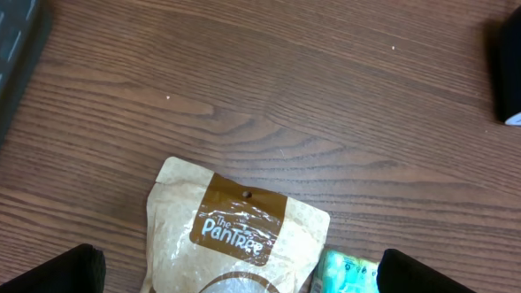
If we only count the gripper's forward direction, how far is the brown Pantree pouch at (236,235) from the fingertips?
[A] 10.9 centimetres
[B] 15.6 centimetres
A
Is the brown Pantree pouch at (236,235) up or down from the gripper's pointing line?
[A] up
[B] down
B
